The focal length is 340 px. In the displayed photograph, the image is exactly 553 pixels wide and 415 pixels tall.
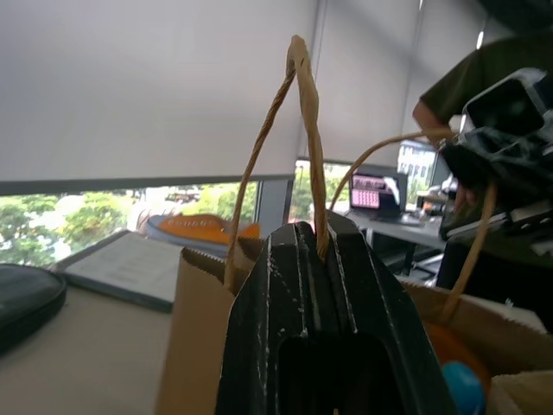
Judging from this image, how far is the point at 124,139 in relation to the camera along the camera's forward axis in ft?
2.651

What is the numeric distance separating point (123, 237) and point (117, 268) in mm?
122

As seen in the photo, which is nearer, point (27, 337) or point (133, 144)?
point (27, 337)

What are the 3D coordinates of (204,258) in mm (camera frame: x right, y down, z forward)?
(-37, 27, 180)

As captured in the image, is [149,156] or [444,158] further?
[149,156]

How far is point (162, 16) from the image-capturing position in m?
0.816

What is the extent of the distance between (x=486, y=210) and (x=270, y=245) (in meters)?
0.173

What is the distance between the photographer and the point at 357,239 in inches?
2.89

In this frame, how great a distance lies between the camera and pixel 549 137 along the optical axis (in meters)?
0.192

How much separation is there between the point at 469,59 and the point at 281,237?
1078mm

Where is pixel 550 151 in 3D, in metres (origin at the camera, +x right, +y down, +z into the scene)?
(0.152, -0.030, 0.185)

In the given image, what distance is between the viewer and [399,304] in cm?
6.2

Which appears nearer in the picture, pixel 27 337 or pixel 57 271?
pixel 27 337

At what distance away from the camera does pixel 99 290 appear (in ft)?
1.684

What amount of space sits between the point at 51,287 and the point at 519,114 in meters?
0.553

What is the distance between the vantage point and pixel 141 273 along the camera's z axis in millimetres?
543

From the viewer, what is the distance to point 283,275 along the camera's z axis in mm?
66
